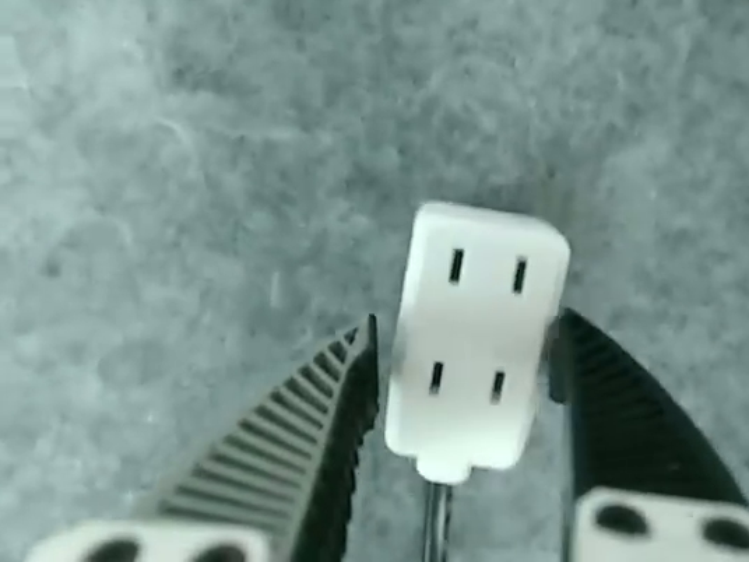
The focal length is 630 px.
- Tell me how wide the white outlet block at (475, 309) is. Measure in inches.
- About 1.0 inches
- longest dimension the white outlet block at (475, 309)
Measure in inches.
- About 2.0 inches
